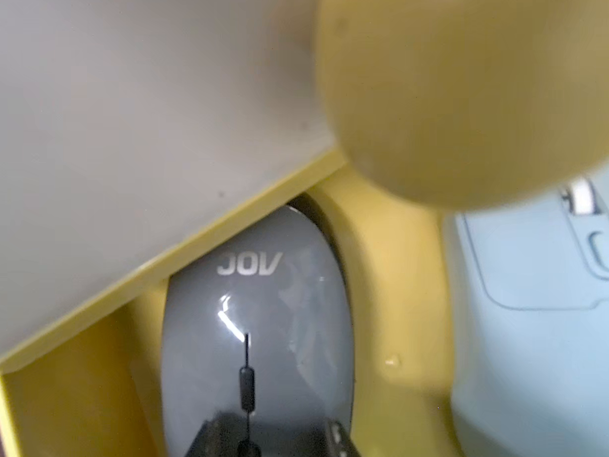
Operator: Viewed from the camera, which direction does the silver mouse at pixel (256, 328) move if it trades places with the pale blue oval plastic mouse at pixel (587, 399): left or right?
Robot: Right
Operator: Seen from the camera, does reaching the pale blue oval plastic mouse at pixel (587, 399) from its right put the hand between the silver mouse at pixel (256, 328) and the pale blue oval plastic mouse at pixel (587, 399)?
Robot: No
